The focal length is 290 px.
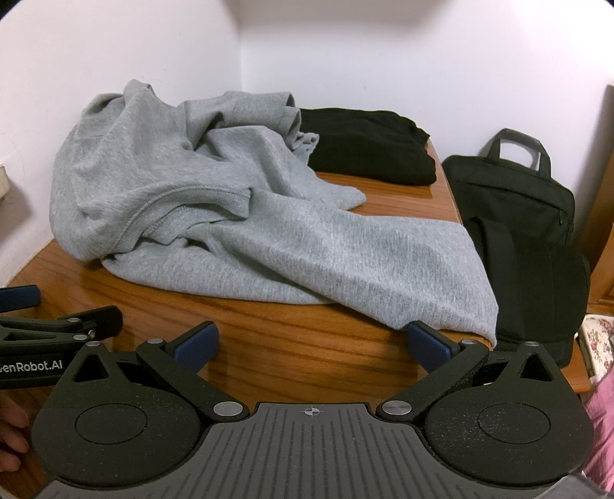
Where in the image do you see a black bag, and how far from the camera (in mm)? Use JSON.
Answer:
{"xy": [518, 215], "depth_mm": 412}

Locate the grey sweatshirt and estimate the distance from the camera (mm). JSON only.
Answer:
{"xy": [238, 215], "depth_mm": 204}

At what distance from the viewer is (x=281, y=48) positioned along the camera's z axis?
50.5 centimetres

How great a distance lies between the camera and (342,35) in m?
0.456

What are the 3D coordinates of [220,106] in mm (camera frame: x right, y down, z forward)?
(-96, -160, 253)

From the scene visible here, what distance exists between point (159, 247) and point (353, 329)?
0.149 m

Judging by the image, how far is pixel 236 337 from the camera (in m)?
0.141

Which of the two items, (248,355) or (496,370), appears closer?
(496,370)

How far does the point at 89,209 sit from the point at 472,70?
2.143 feet

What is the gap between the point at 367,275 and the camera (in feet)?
0.444

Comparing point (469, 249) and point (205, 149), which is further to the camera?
point (205, 149)

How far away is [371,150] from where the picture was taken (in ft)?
1.009

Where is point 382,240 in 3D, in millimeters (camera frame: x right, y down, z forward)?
(37, -11, 150)

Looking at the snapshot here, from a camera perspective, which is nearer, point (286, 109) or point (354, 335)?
point (354, 335)

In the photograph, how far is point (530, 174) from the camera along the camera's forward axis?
0.424 m

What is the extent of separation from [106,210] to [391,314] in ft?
0.649

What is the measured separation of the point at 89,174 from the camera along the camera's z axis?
18.9 centimetres

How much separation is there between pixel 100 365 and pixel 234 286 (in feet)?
0.308

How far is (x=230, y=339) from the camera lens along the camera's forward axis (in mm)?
140
